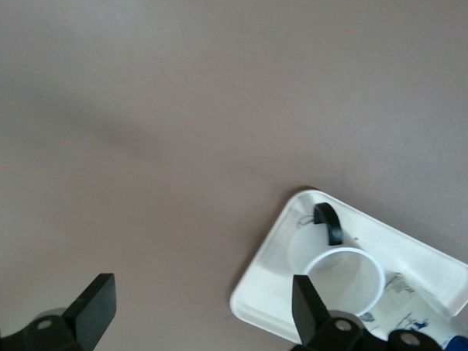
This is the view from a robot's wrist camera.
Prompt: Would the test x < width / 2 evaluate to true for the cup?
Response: no

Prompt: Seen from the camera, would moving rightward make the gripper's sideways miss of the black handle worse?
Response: no

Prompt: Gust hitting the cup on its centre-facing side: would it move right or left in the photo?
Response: right

